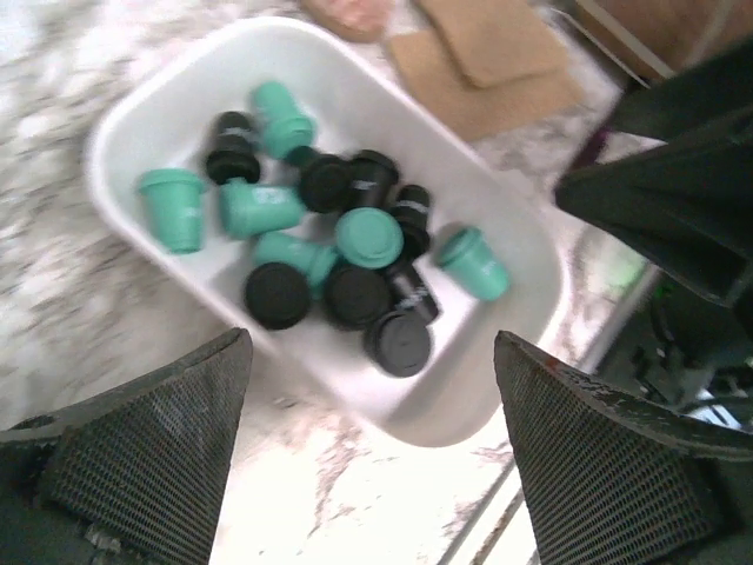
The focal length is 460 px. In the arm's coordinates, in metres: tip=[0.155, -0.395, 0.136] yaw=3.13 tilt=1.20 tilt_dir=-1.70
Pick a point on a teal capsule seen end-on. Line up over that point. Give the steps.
Teal capsule seen end-on: at (466, 258)
Spot straight below the gripper: (302, 379)
Error right in the image ≈ 0.095 m
Error up in the image ≈ 0.074 m
Image right, in the arm's axes = (cos(yaw), sin(yaw)) = (cos(3.13), sin(3.13)) = (-1.000, 0.012)
Image up, in the arm's axes = (-sin(yaw), cos(yaw)) = (-0.012, -1.000)
Move = error right × image right + error up × image up = 0.095 × (-1.000, 0.012) + 0.074 × (-0.012, -1.000) = (-0.096, -0.073) m
Goal = tip + move = (0.155, -0.395) + (-0.096, -0.073) = (0.059, -0.468) m
Length of the move = √((-0.096)² + (-0.073)²) = 0.121 m
Already lined up (within 0.02 m)? 0.121 ≥ 0.02, so no
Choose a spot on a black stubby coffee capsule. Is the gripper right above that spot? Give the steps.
Black stubby coffee capsule: at (233, 144)
Spot straight below the gripper: (302, 379)
Error right in the image ≈ -0.050 m
Error up in the image ≈ 0.126 m
Image right, in the arm's axes = (cos(yaw), sin(yaw)) = (cos(3.13), sin(3.13)) = (-1.000, 0.012)
Image up, in the arm's axes = (-sin(yaw), cos(yaw)) = (-0.012, -1.000)
Move = error right × image right + error up × image up = -0.050 × (-1.000, 0.012) + 0.126 × (-0.012, -1.000) = (0.048, -0.127) m
Goal = tip + move = (0.155, -0.395) + (0.048, -0.127) = (0.203, -0.522) m
Length of the move = √(0.048² + (-0.127)²) = 0.136 m
Lined up (within 0.02 m)? 0.136 ≥ 0.02, so no
